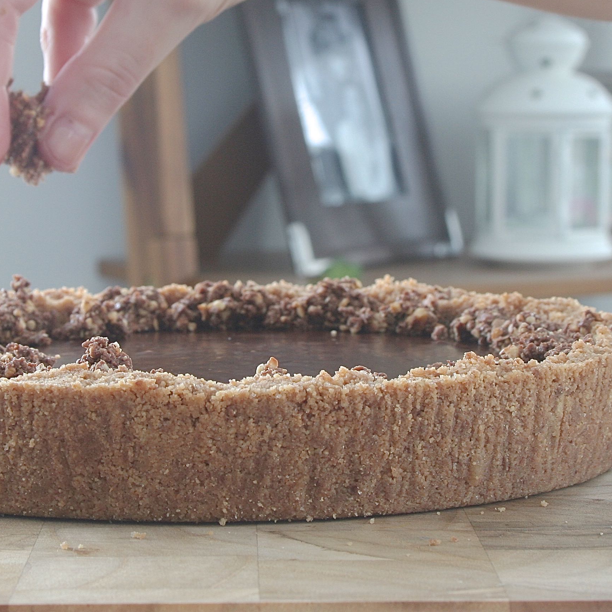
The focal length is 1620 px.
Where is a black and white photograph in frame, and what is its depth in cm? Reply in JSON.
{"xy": [344, 117], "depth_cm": 94.7}
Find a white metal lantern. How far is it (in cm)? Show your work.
Pixel: (544, 155)
Edges: (540, 261), (551, 19)
Apparent size = √((551 - 540)² + (261 - 19)²) = 242 px
Real size ≈ 14.4 cm
Distance from the camera = focal length × real size / apparent size = 1620 × 14.4 / 242 = 96.4 cm
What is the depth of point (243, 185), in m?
1.00
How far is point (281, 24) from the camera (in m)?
0.92
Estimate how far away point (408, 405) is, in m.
0.50
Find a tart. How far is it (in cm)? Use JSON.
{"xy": [195, 430], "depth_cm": 49.0}
